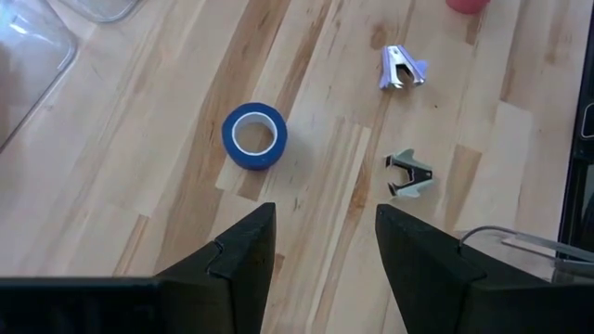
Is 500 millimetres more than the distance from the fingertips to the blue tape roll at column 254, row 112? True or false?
true
